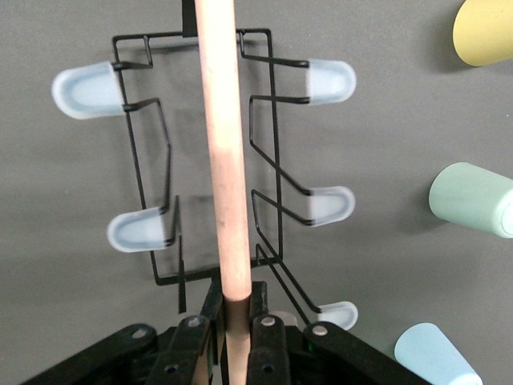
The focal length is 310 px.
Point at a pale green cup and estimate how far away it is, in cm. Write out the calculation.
Position in the image: (470, 196)
Edge pixels: (467, 226), (485, 169)
Size in pixels = √((485 − 467)² + (226 − 169)²) = 60 px
Real size ≈ 6.5 cm
Distance from the camera = focal length × real size / size in pixels = 310 × 6.5 / 60 = 33.6 cm
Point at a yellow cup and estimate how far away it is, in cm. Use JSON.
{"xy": [483, 24], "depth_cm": 30.0}
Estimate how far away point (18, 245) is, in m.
0.299
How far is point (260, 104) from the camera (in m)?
0.310
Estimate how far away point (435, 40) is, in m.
0.326
